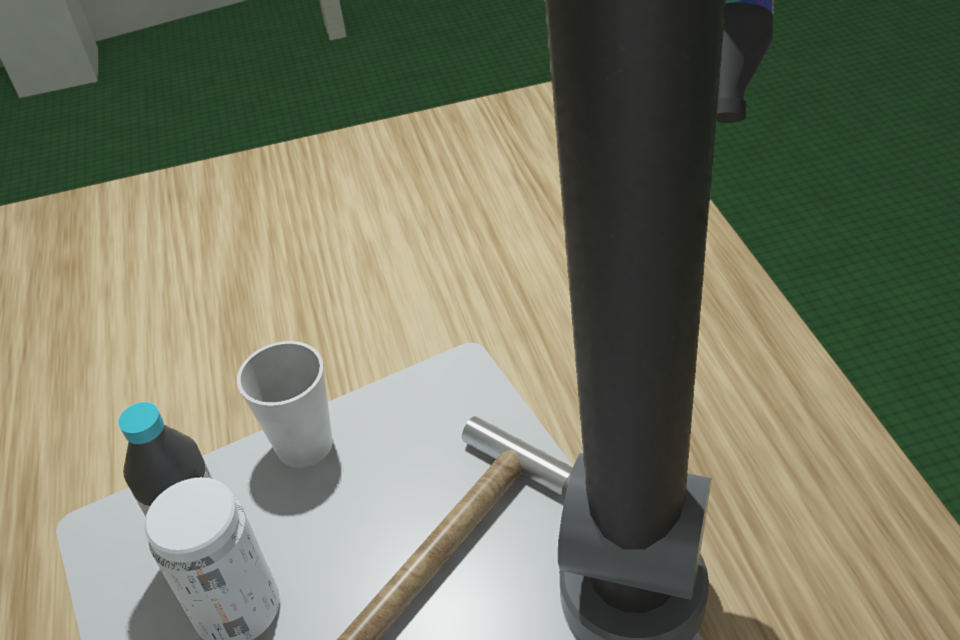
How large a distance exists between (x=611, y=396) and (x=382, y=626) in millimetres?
341

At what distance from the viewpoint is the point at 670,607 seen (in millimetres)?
738

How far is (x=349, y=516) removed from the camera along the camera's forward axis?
864 millimetres

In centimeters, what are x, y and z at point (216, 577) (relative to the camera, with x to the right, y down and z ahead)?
(-19.2, 18.7, 71.3)

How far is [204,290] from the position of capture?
3.609 ft

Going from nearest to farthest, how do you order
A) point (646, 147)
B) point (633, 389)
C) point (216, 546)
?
point (646, 147) < point (633, 389) < point (216, 546)

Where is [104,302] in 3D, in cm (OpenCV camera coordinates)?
(-42.2, -2.0, 110.0)

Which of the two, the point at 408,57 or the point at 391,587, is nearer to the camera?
the point at 391,587

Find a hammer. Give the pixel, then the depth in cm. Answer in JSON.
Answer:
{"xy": [460, 521], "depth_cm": 82.2}

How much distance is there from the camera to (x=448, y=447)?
0.910 meters

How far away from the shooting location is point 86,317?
1.085m

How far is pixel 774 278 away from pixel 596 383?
1.877m

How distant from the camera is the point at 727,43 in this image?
809 mm

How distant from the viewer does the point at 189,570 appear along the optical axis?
699mm

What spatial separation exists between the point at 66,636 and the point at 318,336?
1.224 ft

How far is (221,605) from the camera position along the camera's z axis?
73.6 centimetres

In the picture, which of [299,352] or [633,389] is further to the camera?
[299,352]

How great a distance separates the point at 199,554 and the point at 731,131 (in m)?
2.331

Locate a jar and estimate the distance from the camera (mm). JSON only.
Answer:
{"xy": [212, 560], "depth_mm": 702}
